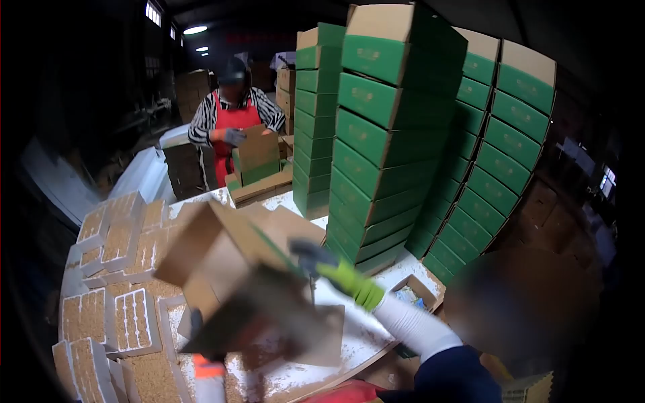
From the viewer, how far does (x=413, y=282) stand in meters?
0.67

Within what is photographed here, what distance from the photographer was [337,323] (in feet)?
2.03

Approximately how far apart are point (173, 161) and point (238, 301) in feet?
7.38

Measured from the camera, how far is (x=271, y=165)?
1.15 metres

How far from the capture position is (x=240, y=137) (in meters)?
1.04

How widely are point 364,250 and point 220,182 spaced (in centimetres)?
107.5

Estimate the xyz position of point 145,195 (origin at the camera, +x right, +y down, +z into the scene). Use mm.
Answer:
(-2137, -71, 1885)

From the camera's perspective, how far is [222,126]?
1.05 meters

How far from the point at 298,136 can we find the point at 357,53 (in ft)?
1.81

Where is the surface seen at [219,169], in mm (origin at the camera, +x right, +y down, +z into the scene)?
(-641, -207, 1222)

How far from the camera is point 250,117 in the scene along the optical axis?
3.610 feet

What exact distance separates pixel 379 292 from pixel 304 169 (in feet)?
2.18

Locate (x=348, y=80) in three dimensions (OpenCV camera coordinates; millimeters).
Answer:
(73, -287, 424)

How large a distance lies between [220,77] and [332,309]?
3.835 ft

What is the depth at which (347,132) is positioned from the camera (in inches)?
19.37

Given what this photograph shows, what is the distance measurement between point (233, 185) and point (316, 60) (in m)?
0.90

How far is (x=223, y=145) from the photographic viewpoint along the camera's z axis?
1.15 m

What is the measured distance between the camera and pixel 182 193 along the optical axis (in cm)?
211.6
